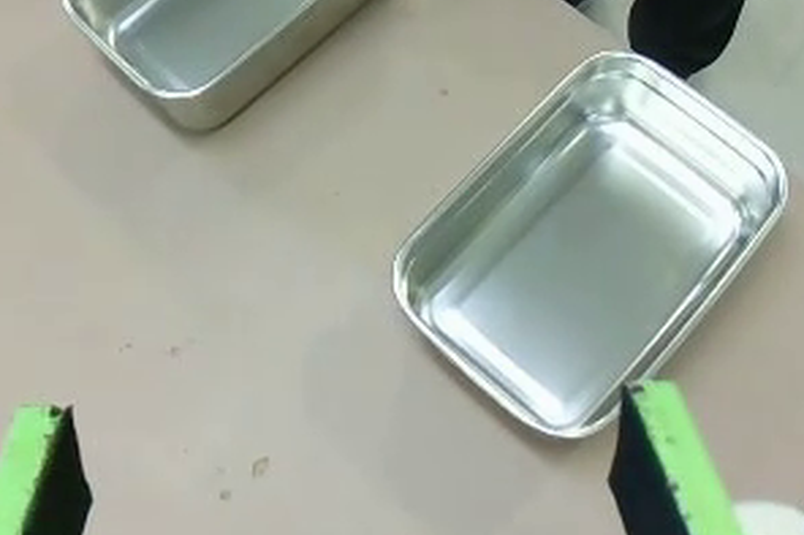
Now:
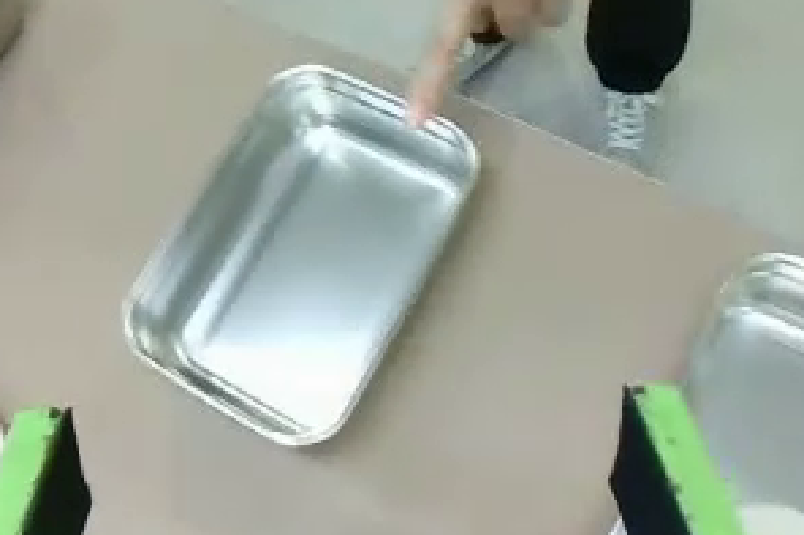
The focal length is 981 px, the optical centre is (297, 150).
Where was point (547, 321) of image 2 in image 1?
[426, 83]
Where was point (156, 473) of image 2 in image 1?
[55, 129]
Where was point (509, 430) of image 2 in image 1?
[362, 161]
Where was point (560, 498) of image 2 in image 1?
[389, 230]
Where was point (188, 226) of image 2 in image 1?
out of view
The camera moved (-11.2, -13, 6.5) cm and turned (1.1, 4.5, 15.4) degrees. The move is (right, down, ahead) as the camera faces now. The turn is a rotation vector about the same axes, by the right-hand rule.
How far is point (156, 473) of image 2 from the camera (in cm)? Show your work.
Match in image 1: (55, 129)
Lens distortion: too large to triangulate
Depth by eye ≈ 50.6 cm
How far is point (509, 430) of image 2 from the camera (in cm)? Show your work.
Match in image 1: (362, 161)
Lens distortion: too large to triangulate
Depth by eye ≈ 47.9 cm
